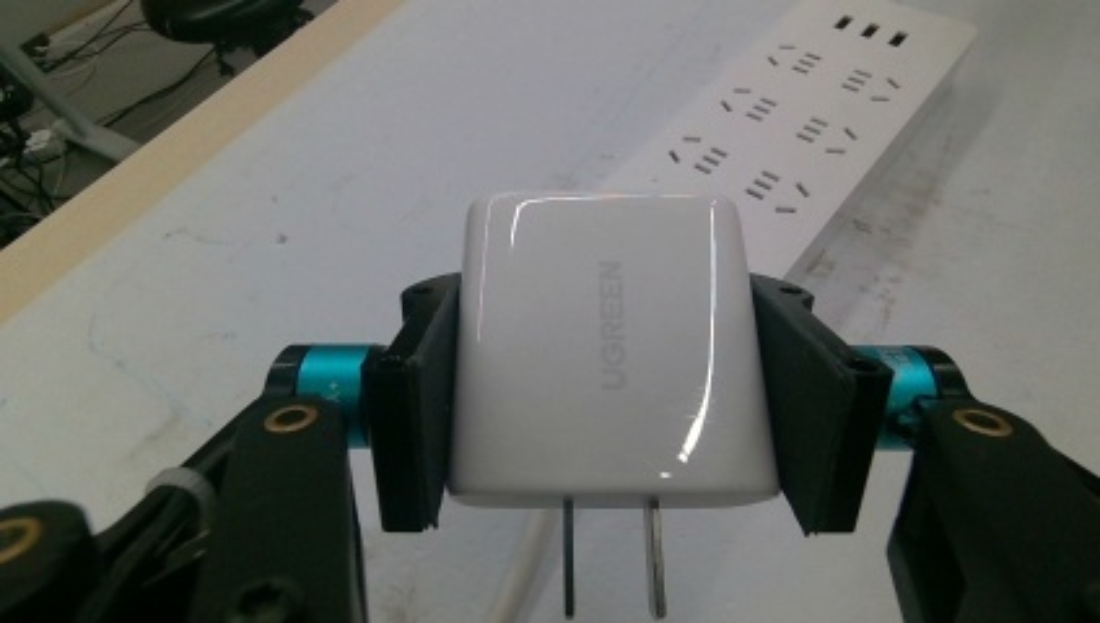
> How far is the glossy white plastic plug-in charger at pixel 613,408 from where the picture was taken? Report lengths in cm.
Its depth is about 8.9 centimeters.
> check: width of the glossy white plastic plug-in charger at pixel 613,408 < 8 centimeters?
yes
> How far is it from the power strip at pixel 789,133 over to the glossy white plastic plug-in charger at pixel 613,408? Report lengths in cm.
I get 21.0 centimeters.
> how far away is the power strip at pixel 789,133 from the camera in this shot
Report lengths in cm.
The depth is 25.0 centimeters.
